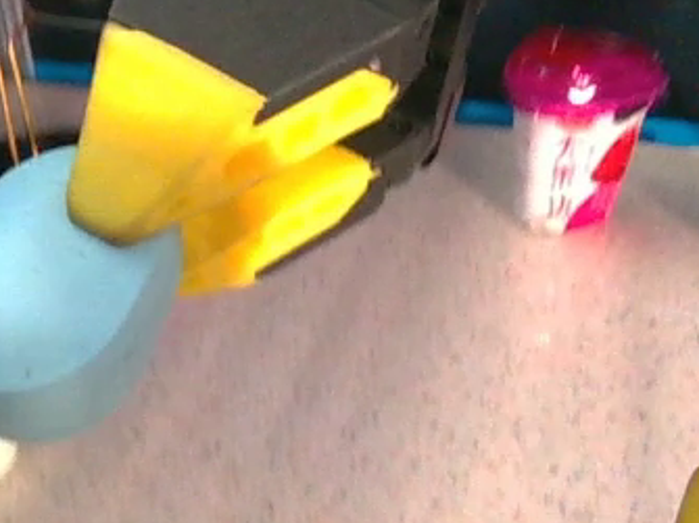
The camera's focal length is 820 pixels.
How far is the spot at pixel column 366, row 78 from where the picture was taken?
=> 6.0 in.
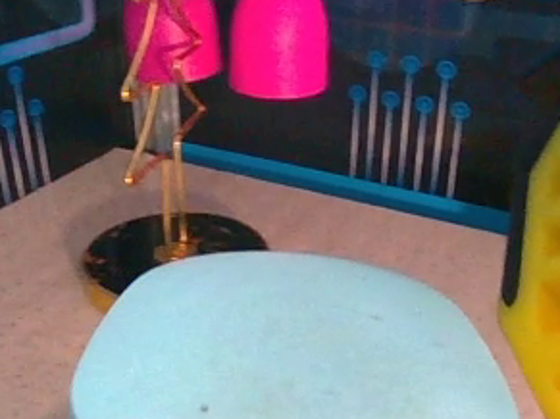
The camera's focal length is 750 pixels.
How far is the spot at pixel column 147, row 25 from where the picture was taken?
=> 22.4 in.
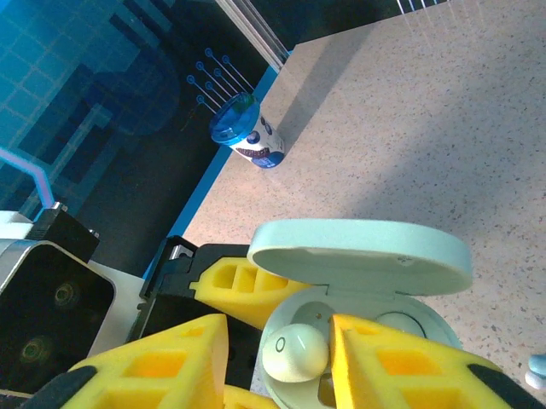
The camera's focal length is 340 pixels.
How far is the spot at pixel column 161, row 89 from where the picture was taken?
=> 25.8 in.
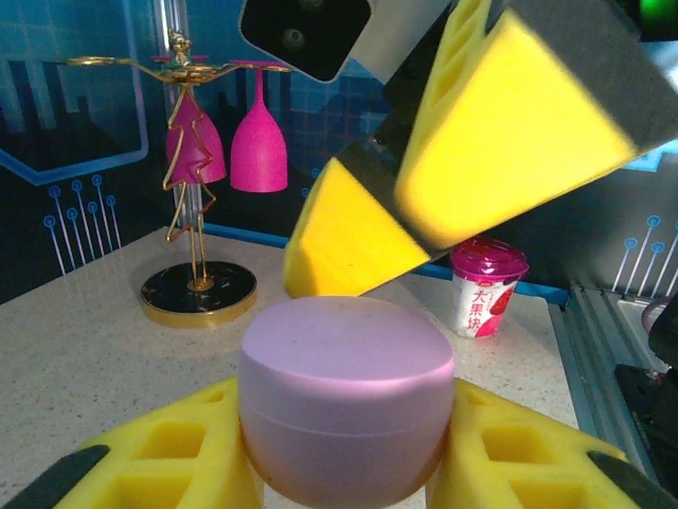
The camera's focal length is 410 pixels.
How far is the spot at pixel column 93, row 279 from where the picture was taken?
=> 24.1 in.
